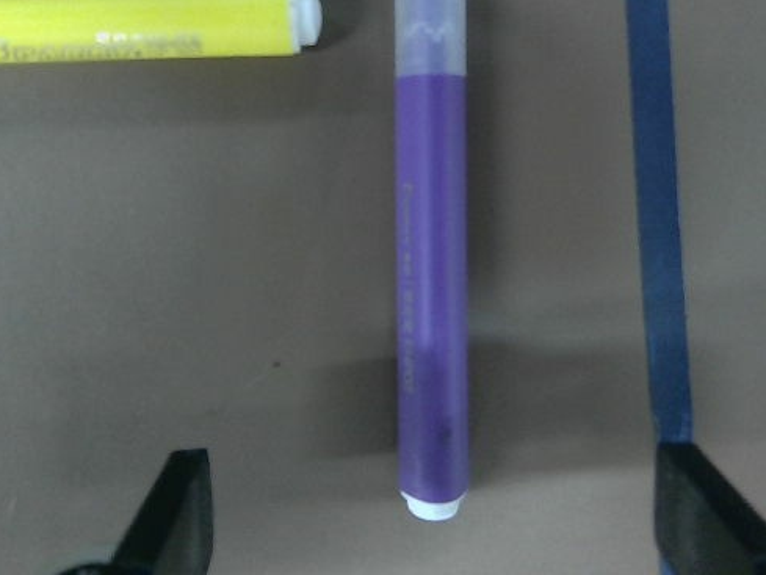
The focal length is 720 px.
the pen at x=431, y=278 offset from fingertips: 0 mm right; 41 mm up; 1 mm forward
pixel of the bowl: no bowl visible
